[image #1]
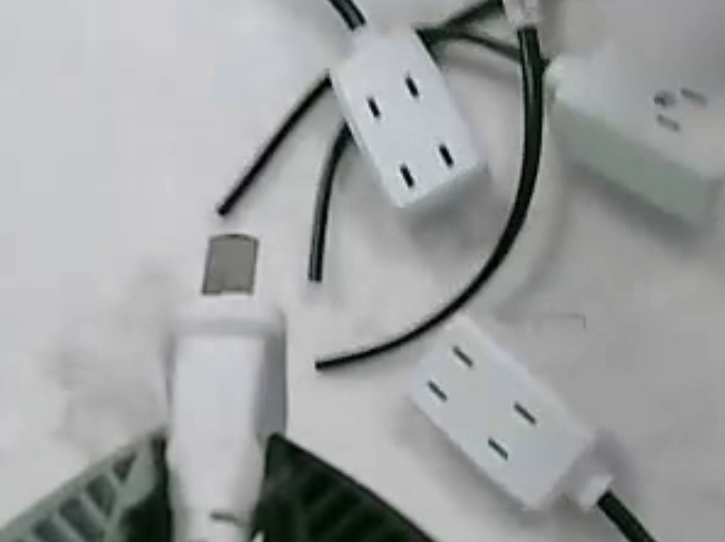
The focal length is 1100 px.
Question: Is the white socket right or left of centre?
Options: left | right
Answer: right

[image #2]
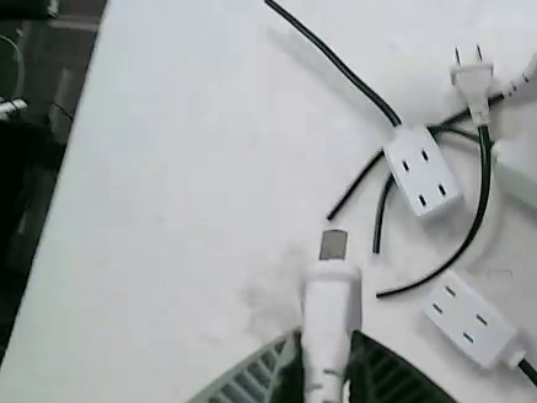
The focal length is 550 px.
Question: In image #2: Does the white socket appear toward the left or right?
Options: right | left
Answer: right

